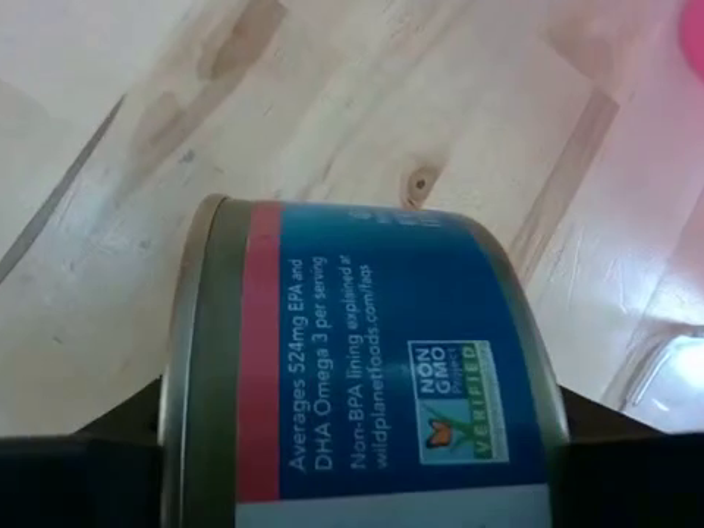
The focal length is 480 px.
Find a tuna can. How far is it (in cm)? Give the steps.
Pixel: (361, 396)
Endpoints: (170, 362), (547, 362)
Apparent size = 547 - 170 = 377 px
Physical size ≈ 4.6 cm
Depth = focal length × physical size / apparent size = 480 × 4.6 / 377 = 5.9 cm
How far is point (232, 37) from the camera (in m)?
0.135
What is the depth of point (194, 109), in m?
0.131
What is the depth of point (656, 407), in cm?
16.1
